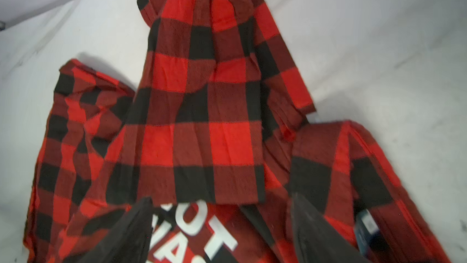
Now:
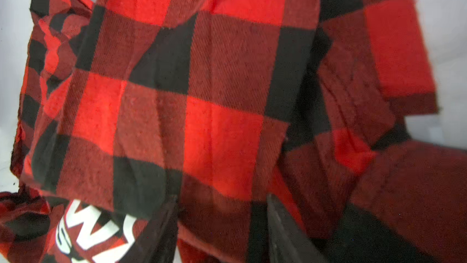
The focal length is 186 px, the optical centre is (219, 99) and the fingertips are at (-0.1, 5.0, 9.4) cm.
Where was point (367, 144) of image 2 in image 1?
[294, 129]
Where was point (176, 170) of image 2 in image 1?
[209, 163]
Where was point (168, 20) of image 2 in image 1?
[188, 88]
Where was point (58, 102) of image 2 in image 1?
[116, 151]
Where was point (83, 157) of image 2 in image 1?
[151, 175]
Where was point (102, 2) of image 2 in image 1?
[149, 84]
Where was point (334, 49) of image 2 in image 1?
[271, 92]
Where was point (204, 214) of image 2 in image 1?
[230, 181]
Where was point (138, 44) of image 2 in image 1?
[172, 104]
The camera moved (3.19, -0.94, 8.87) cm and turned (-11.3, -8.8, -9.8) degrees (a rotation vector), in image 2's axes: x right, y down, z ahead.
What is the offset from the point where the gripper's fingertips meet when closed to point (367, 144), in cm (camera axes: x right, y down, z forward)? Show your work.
In image 1: (294, 129)
Lens distortion: small
With the camera's turn undone = (294, 129) rotated by (11.3, 8.8, 9.8) degrees = (324, 109)
Disparity in x = 324 - 367 = -43 px
Pixels from centre = 324 - 219 = 105 px
Depth = (focal length · move right - pixels from centre · move ahead) / disparity = (186 · 3.19 - 105 · 8.87) / (-43) = (593.34 - 931.35) / (-43) = -338.01 / (-43) = 7.9 cm
Right of the camera = (x - centre x) · depth / focal length = (367 - 219) · 7.9 / 186 = 6.3 cm
Down from the camera = (y - centre y) · depth / focal length = (144 - 99) · 7.9 / 186 = 1.9 cm
From the fingertips = (right, down, depth) - fingertips = (6.3, 1.9, 7.9) - (-0.1, 5.0, 9.4) = (6.4, -3.1, -1.5) cm
Between the fingers? no
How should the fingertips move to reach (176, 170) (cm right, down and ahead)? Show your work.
In image 1: (209, 163)
Lens distortion: small
With the camera's turn undone = (209, 163) rotated by (11.3, 8.8, 9.8) degrees = (230, 124)
Disparity in x = 230 - 176 = 54 px
Pixels from centre = 230 - 219 = 11 px
Depth = (focal length · move right - pixels from centre · move ahead) / disparity = (186 · 3.19 - 11 · 8.87) / 54 = (593.34 - 97.57) / 54 = 495.77 / 54 = 9.2 cm
Right of the camera ≈ -2.1 cm
Down from the camera ≈ 3.3 cm
From the fingertips = (right, down, depth) - fingertips = (-2.1, 3.3, 9.2) - (-0.1, 5.0, 9.4) = (-2.0, -1.7, -0.2) cm
Between the fingers? maybe
